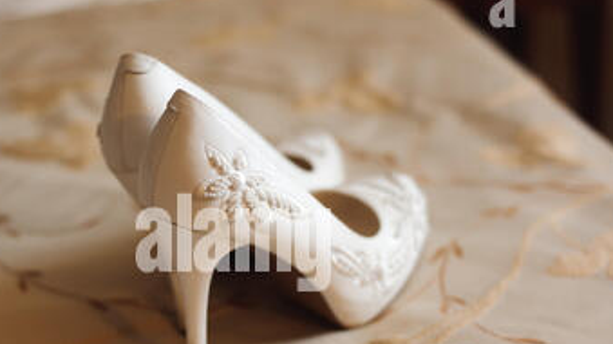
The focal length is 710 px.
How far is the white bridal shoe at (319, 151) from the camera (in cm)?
49.8
